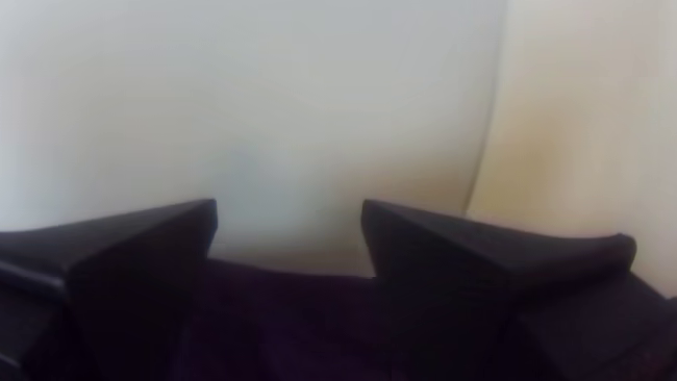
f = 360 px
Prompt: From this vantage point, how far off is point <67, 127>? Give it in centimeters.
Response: 33.6 centimeters

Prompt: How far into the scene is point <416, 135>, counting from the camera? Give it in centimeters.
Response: 54.4 centimeters

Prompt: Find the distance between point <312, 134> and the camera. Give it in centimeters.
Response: 47.1 centimeters

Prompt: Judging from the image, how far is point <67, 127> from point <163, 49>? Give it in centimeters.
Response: 16.0 centimeters

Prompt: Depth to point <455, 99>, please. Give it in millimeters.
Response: 537 millimeters

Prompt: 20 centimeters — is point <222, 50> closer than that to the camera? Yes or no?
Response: no

